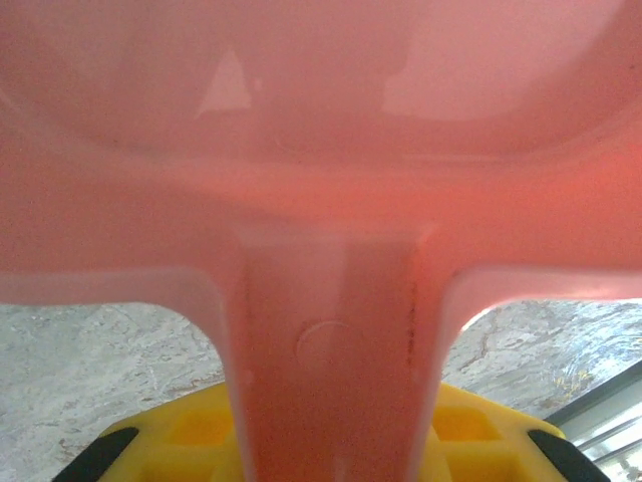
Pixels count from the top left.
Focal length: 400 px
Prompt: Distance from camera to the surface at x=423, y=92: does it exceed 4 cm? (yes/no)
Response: yes

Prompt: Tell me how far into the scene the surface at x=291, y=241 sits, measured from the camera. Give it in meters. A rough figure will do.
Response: Roughly 0.05 m from the viewpoint.

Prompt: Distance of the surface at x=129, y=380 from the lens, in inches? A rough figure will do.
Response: 6 in from the camera.

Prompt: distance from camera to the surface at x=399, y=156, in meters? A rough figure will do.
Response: Roughly 0.07 m.

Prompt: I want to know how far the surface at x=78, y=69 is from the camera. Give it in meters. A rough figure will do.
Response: The camera is 0.07 m from the surface at x=78, y=69.

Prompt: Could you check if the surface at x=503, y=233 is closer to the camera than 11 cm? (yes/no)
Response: yes

